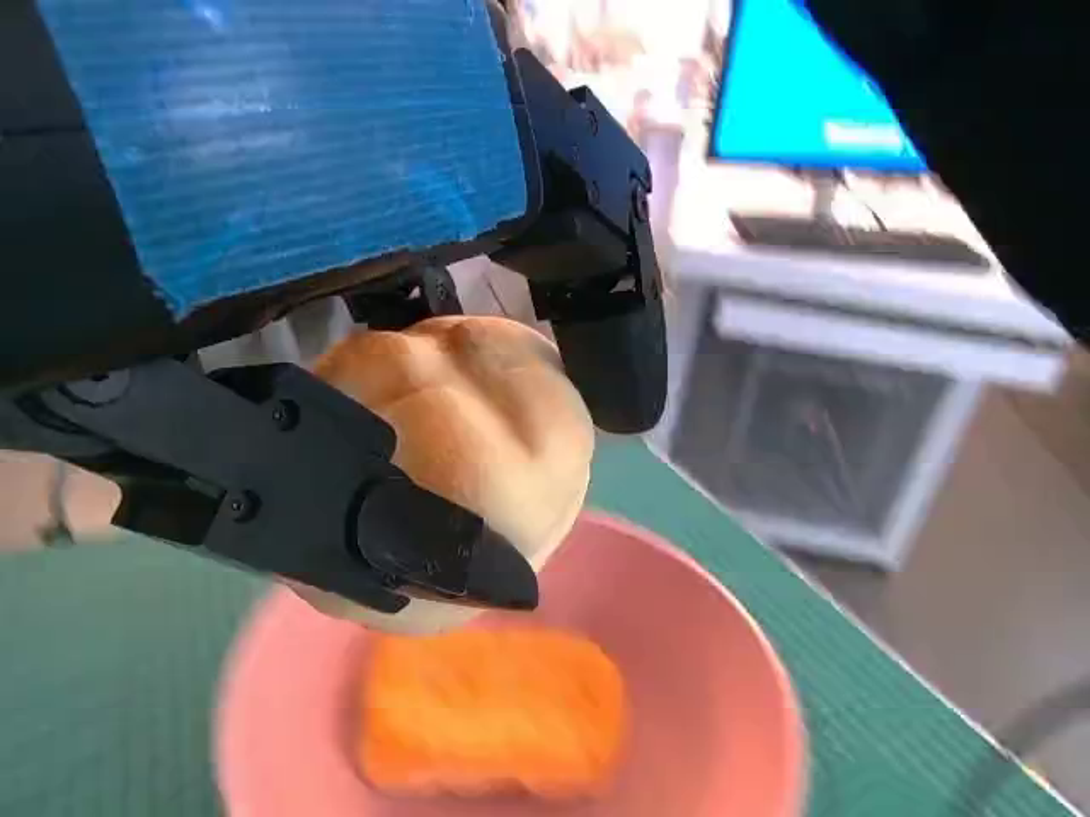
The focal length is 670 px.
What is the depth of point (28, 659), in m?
0.32
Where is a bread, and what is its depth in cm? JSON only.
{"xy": [470, 710], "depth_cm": 26.3}
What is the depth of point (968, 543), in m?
1.60
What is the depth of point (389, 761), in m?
0.25
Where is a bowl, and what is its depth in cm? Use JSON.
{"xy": [717, 741], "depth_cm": 26.3}
